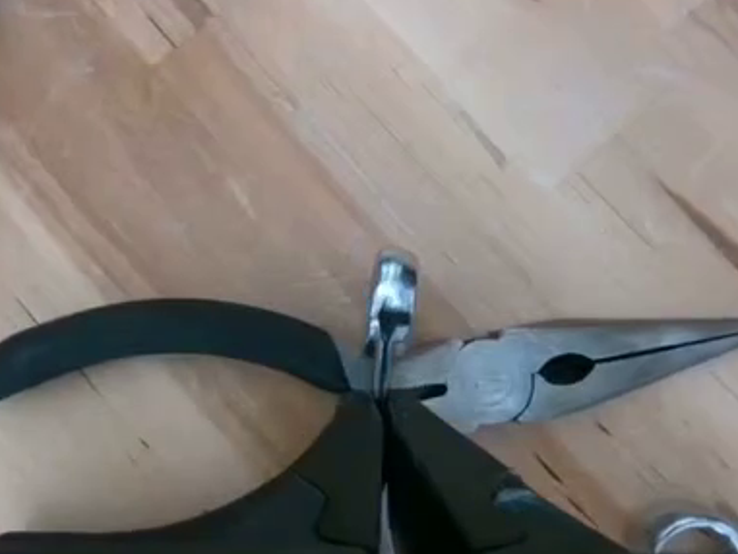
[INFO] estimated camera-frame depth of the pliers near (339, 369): 11.9 cm
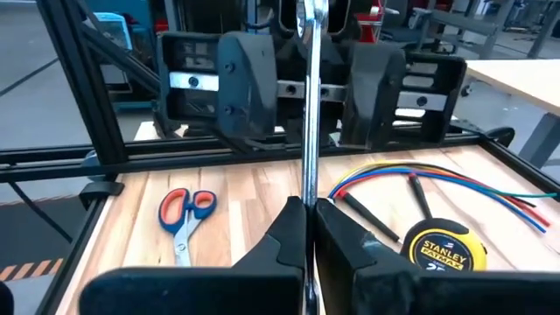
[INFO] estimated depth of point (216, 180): 47.5 cm
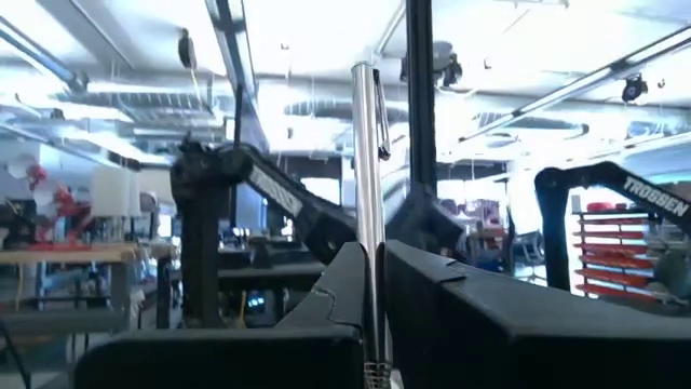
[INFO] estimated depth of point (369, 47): 367.1 cm
